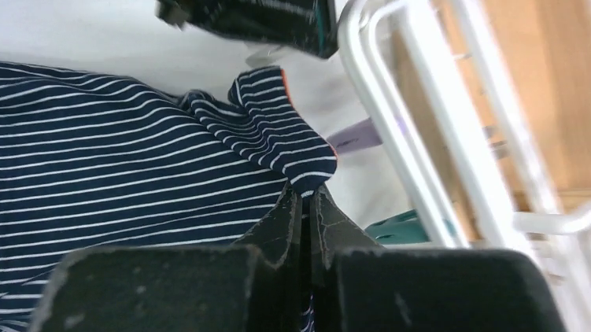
> Which direction in the camera image, left or right, would you advise sending the gripper so it ends up nearer the teal clip @ column 398, row 230?
A) left
B) right
B)
> Would a gripper nudging the cloth @ column 120, row 164 straight to the image's closest side edge push it left or right?
A) right
B) left
B)
